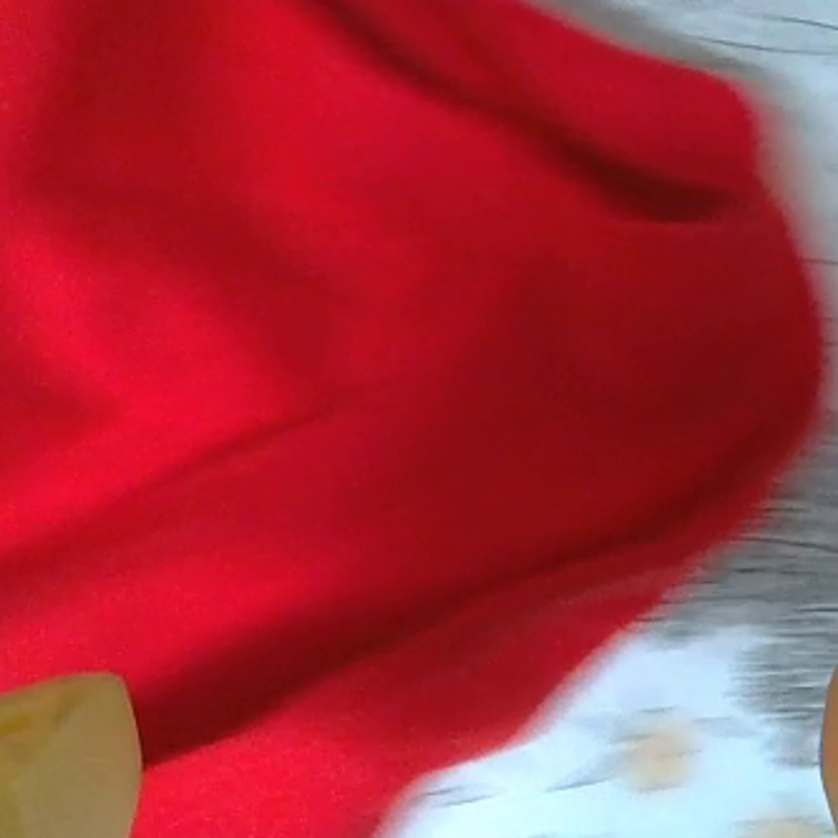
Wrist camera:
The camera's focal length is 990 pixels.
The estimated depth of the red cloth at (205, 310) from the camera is 19cm.
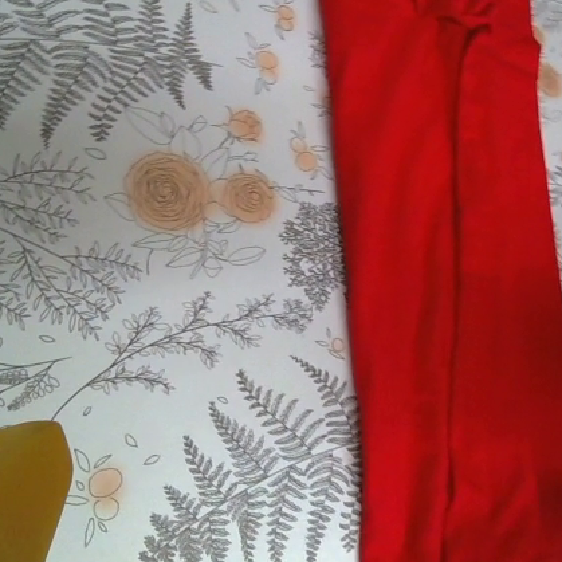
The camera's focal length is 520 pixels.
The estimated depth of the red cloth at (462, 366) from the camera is 31cm.
